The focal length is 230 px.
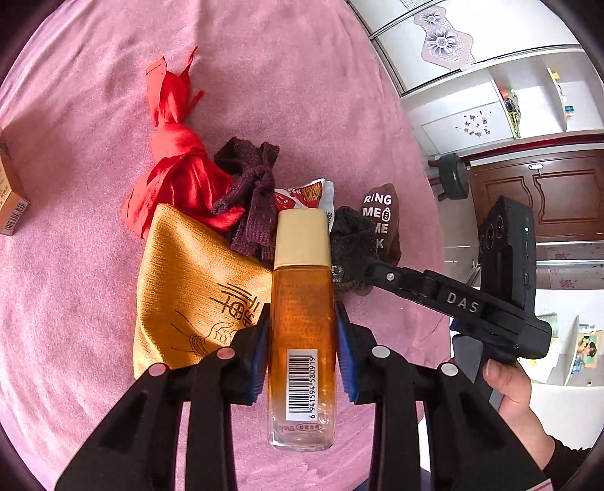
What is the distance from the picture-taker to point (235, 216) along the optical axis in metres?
0.133

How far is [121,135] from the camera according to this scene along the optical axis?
121 mm

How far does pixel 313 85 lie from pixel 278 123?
0.083 m

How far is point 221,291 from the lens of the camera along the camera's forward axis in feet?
0.478

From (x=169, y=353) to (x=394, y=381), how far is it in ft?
0.429

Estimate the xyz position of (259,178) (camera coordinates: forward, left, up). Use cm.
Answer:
(14.3, 2.8, 4.7)

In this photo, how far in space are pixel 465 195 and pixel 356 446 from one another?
1.636m

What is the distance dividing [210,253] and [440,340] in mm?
426

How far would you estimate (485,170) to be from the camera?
1868 mm

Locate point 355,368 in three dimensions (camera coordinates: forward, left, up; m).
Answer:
(0.073, -0.018, -0.041)

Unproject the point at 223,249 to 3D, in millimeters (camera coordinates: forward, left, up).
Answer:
(133, 47, 2)

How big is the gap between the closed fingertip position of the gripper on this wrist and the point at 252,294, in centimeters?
4.0

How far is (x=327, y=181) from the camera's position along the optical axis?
7.55 inches

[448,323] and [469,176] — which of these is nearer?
[448,323]

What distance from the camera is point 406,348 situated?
294 mm

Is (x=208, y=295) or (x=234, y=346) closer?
(x=234, y=346)

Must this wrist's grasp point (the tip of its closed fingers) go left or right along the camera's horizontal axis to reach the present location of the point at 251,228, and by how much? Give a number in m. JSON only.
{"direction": "left", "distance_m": 0.029}

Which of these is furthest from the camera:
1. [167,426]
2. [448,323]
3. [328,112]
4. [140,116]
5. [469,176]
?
[469,176]

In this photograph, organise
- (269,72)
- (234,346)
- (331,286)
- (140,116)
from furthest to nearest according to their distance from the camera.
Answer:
(269,72)
(140,116)
(331,286)
(234,346)

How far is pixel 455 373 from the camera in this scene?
0.199 feet

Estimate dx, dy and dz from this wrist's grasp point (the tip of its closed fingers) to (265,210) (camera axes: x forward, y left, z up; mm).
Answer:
(4, 22, 59)

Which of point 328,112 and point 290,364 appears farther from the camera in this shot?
point 328,112

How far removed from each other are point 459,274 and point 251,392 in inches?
86.61

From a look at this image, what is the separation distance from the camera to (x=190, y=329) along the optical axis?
0.137 m

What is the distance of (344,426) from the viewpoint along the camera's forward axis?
0.223 m

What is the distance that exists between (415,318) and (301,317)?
28.1 centimetres

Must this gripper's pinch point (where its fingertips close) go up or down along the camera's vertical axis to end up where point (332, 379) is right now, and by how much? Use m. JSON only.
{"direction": "down", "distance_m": 0.020}
